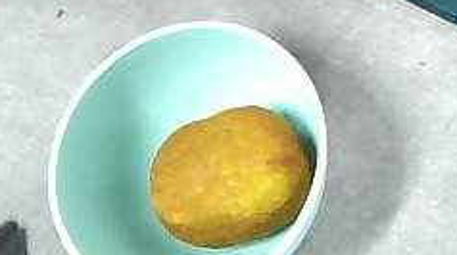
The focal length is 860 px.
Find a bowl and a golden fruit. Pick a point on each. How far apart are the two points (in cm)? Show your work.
Bowl: at (100, 158), depth ≈ 38.3 cm
Golden fruit: at (231, 175), depth ≈ 35.3 cm
Difference across the image ≈ 5.9 cm
Depth difference = 38.3 - 35.3 = 3.0 cm
Straight-line distance = √(difference across the image² + depth difference²) = √(5.9² + 3.0²) = 6.6 cm
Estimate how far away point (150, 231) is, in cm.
38.6
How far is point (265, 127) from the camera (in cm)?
36.4
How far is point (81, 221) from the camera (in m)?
0.358
